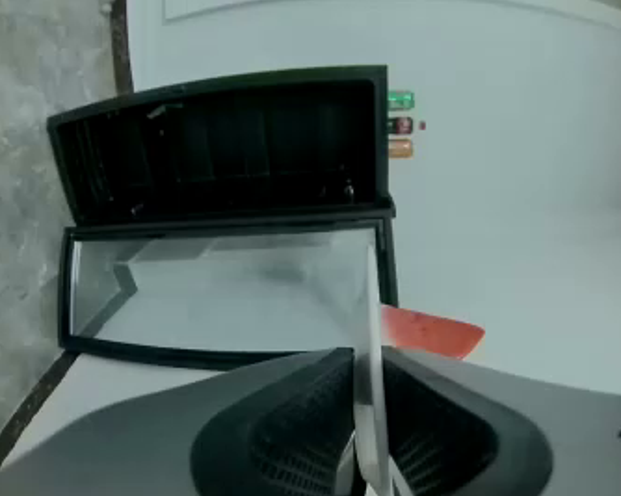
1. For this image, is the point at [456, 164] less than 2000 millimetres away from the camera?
yes
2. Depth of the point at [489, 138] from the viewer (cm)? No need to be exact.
81
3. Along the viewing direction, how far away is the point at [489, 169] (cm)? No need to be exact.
86
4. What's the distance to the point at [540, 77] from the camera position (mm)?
665
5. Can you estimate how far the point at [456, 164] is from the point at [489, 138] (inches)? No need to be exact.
6
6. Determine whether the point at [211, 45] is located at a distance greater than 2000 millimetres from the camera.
no
